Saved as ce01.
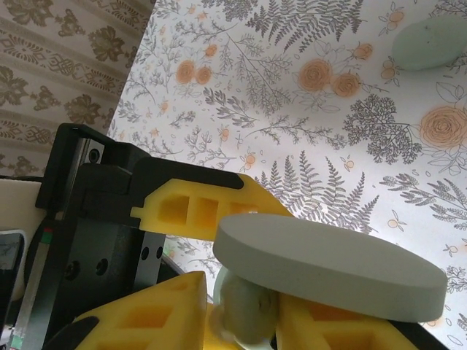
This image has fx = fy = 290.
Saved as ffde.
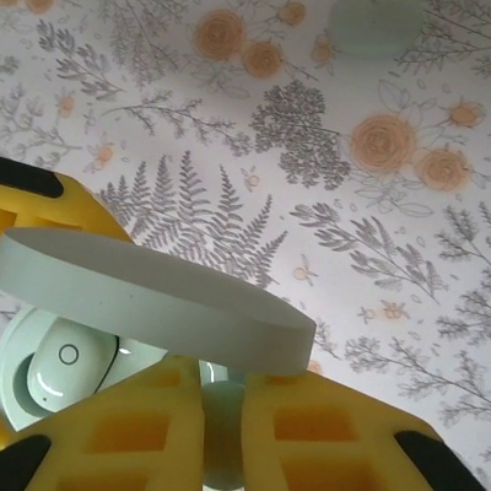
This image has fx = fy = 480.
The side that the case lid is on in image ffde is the left.
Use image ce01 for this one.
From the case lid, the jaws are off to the left as seen in the photo.
